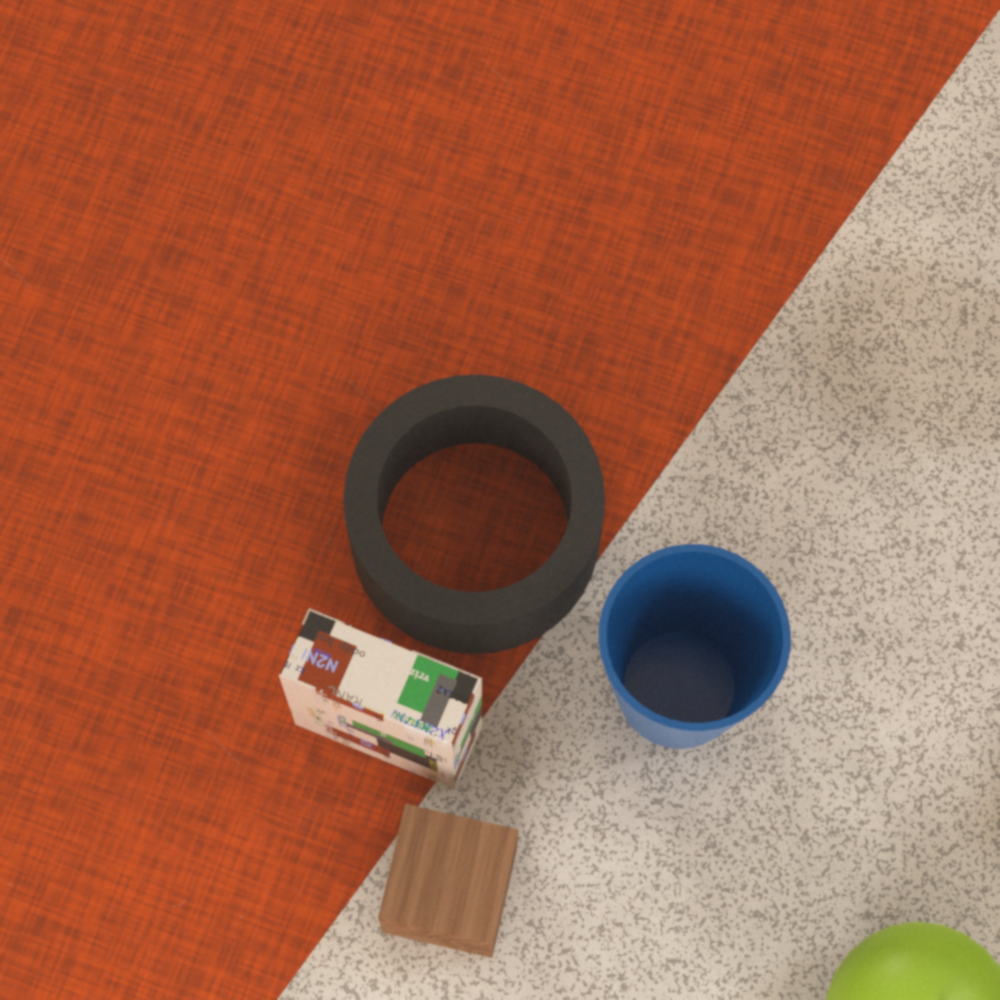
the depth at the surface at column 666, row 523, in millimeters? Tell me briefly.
It's roughly 1065mm from the lens.

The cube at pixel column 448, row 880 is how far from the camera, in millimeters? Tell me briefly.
Around 978mm.

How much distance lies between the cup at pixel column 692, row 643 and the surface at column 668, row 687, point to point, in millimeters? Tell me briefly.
About 21mm.

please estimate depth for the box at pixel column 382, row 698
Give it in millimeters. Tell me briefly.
It's roughly 954mm from the lens.

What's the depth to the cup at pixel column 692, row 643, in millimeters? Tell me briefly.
It's about 1046mm away.

